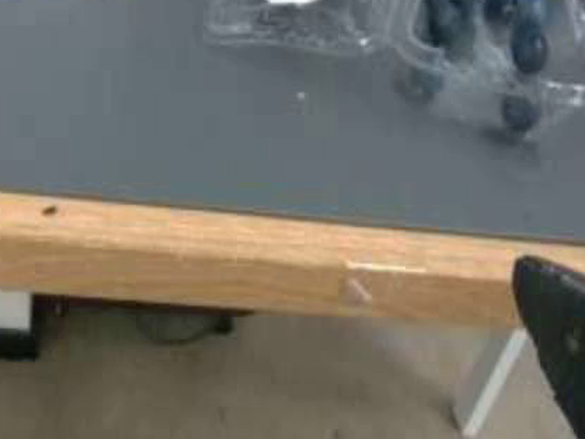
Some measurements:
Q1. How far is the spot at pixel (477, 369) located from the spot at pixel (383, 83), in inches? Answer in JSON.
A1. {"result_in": 42.0}

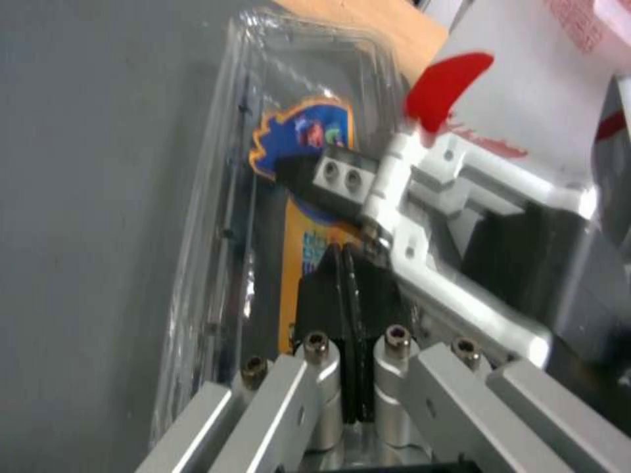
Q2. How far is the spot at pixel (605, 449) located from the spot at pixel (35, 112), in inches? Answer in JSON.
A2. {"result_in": 8.8}

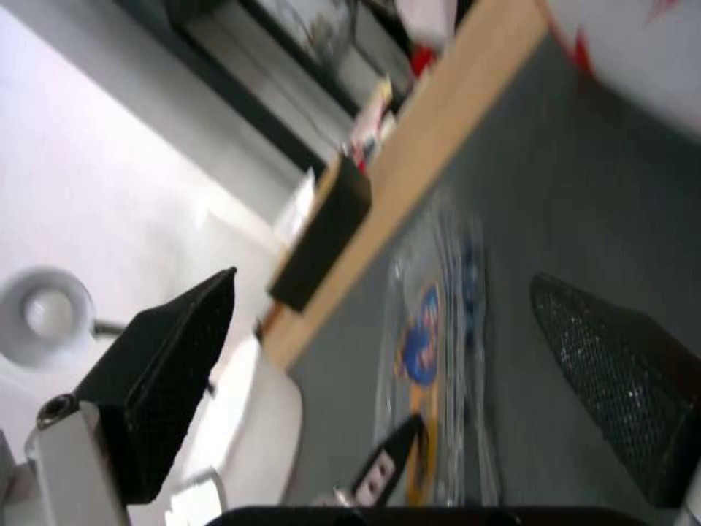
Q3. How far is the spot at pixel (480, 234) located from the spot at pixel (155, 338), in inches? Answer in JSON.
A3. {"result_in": 12.2}

